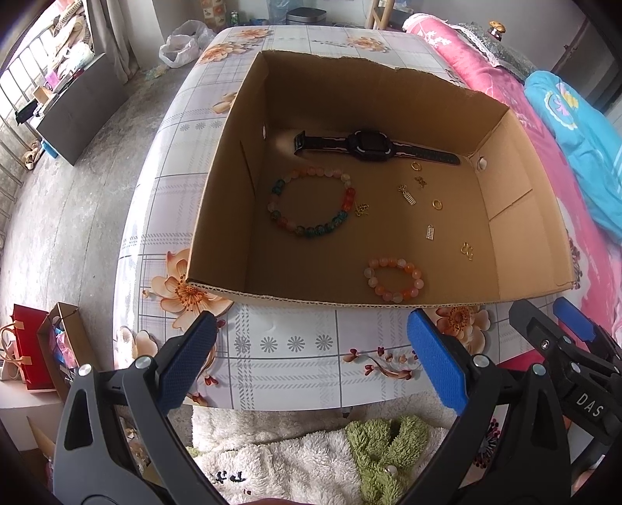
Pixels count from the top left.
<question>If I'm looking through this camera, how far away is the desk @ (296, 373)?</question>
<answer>Maybe 19.1cm.</answer>
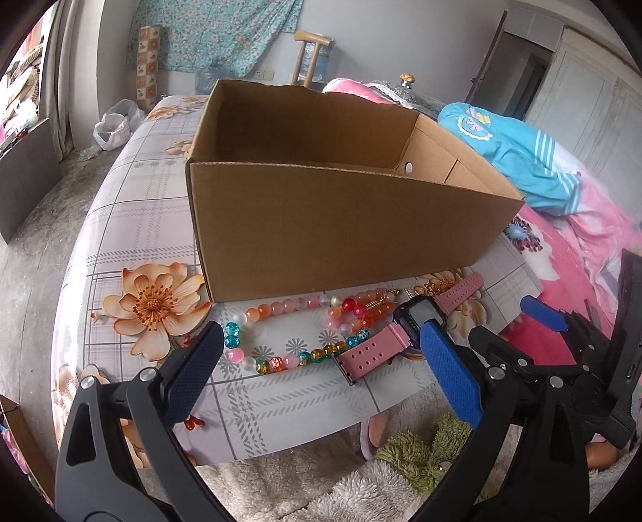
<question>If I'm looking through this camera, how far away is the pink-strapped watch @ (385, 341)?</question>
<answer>Maybe 17.0cm.</answer>
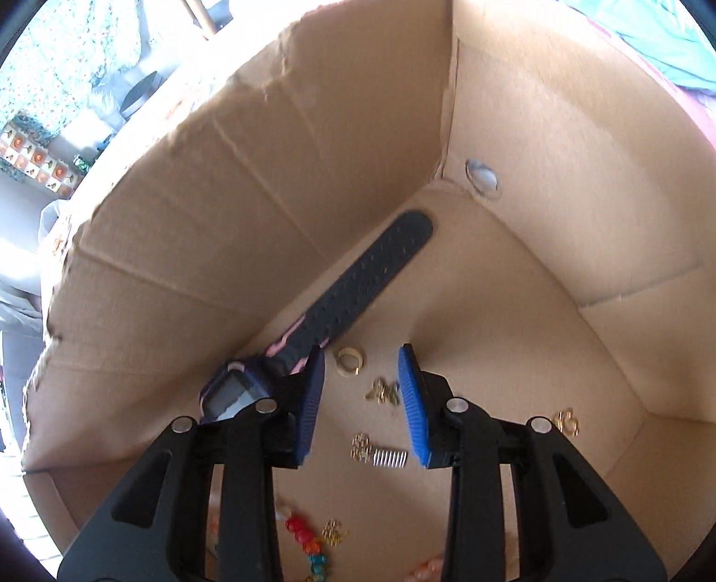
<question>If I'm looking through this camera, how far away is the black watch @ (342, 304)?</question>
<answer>Maybe 14.4cm.</answer>
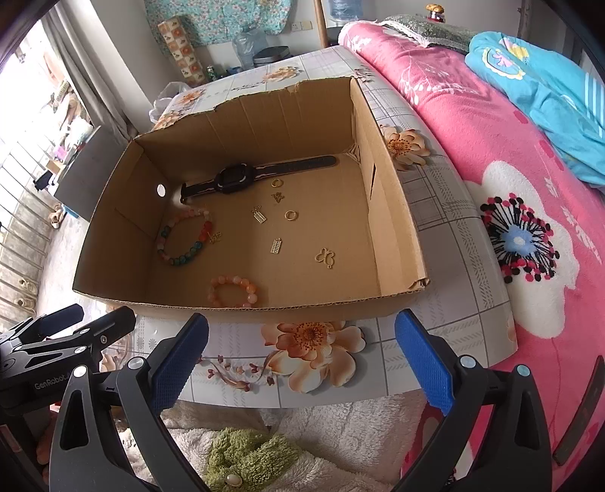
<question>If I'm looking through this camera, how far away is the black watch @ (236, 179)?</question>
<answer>Maybe 28.6cm.</answer>
